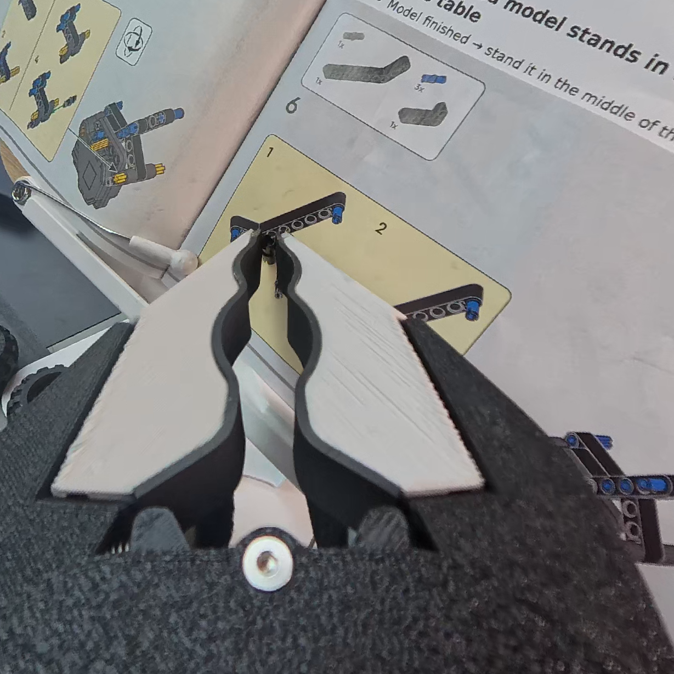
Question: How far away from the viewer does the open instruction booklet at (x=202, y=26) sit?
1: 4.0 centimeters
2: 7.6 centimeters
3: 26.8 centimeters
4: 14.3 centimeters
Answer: 4

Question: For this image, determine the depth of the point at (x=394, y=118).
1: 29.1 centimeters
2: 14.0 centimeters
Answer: 2

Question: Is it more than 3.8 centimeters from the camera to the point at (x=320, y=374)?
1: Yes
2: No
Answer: 1

